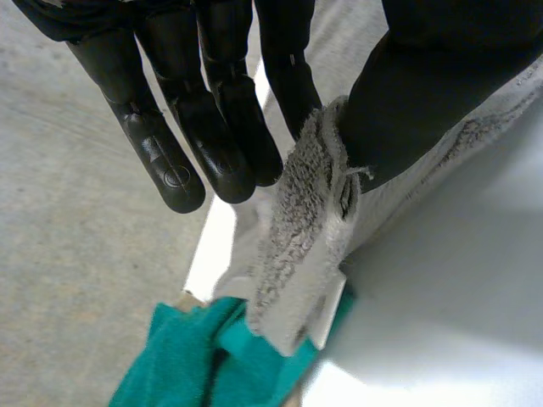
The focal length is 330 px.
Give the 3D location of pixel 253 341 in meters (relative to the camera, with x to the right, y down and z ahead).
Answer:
(-0.015, 0.106, 0.262)

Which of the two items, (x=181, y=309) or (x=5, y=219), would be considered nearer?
(x=181, y=309)

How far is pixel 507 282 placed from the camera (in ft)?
0.463

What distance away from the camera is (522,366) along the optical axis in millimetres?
127

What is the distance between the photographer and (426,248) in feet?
0.594

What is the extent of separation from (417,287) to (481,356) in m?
0.044

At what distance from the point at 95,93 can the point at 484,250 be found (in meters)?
0.672

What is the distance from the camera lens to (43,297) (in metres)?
0.562

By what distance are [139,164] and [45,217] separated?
0.603 feet

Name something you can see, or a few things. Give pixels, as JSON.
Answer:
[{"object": "towel", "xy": [297, 237]}]

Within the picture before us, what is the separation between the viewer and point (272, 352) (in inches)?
9.69

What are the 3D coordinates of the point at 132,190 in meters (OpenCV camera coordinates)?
(-0.266, -0.031, 0.634)

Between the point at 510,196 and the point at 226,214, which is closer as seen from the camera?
the point at 510,196

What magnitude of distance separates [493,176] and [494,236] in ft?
0.105

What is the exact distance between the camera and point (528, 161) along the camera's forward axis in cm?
15.8

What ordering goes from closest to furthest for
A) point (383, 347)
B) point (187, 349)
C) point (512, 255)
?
point (512, 255) < point (383, 347) < point (187, 349)

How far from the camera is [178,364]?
0.301 metres

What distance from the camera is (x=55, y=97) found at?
590 mm
